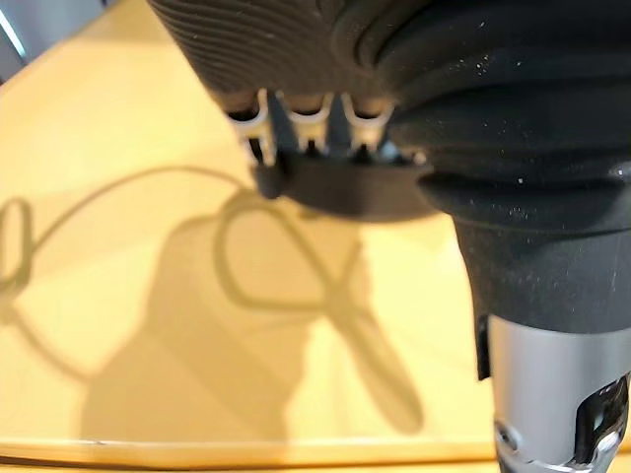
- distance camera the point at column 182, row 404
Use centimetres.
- 10.5 centimeters
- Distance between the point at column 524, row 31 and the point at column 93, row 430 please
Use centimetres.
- 15.0 centimeters
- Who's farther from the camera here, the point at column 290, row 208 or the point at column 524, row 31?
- the point at column 290, row 208
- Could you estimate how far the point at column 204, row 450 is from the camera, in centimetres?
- 9.9 centimeters
